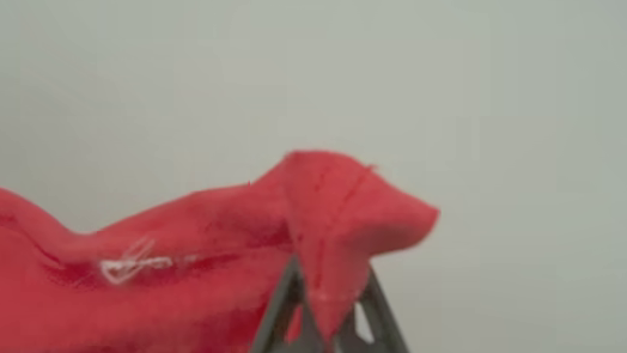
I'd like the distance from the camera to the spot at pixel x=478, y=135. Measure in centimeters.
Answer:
30.0 centimeters
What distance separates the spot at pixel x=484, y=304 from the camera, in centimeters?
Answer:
31.6 centimeters
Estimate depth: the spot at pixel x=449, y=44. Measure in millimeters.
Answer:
296 millimeters
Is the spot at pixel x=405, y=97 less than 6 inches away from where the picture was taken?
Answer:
no
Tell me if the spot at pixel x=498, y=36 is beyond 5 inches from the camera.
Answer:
yes
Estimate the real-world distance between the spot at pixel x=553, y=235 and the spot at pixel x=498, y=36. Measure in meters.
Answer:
0.103 meters
